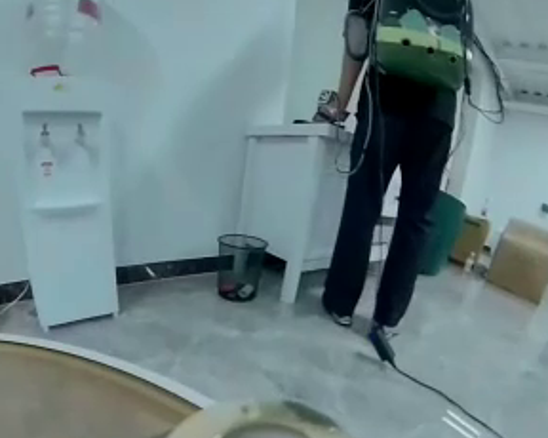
Operator: The spot at pixel [250, 157] is how far from the camera (metres)?
Robot: 1.6 m
Operator: distance from camera to the spot at pixel [244, 271] (metres)?
Robot: 1.4 m
Operator: Find the person. Give the pixel, then the depth in metres. Not visible? Then just say 'N/A'.
Robot: [396, 139], 1.1 m
